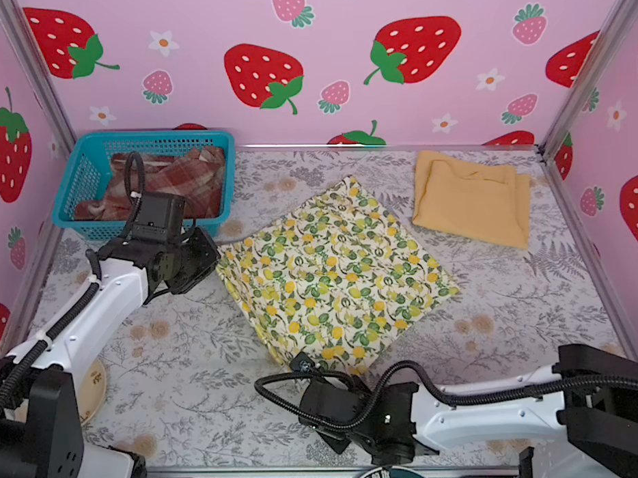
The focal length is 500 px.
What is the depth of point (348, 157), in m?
1.23
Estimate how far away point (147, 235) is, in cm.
68.6
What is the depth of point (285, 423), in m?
0.83
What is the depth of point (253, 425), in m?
0.83
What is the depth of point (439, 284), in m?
0.99
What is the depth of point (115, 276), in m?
0.58
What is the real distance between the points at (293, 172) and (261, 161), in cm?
8.6
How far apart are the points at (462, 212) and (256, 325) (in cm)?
54.1
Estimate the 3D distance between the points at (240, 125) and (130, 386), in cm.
63.1
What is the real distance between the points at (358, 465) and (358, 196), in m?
0.56
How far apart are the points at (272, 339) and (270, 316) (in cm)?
5.0
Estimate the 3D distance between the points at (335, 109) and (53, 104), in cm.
65.0
